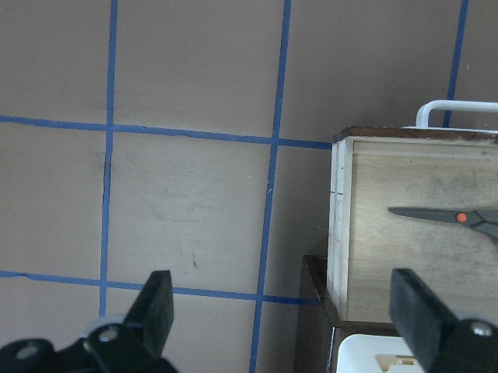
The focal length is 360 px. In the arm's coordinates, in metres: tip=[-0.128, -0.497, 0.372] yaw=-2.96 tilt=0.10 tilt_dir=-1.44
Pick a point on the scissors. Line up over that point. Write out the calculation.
Scissors: at (481, 221)
Spot straight below the gripper: (268, 183)
Offset right in the picture ≈ 0.236 m
Offset up in the picture ≈ -0.033 m
Picture right, in the arm's axes = (cos(yaw), sin(yaw)) = (cos(-2.96), sin(-2.96)) = (-0.984, -0.181)
Picture up, in the arm's axes = (-sin(yaw), cos(yaw)) = (0.181, -0.984)
Move = offset right * picture right + offset up * picture up = 0.236 * (-0.984, -0.181) + (-0.033) * (0.181, -0.984) = (-0.238, -0.010) m
Target = tip + move = (-0.128, -0.497) + (-0.238, -0.010) = (-0.366, -0.507) m
Distance to move = sqrt((-0.238)^2 + (-0.010)^2) = 0.238 m
Lined up already (within 0.02 m)? 0.238 >= 0.02, so no
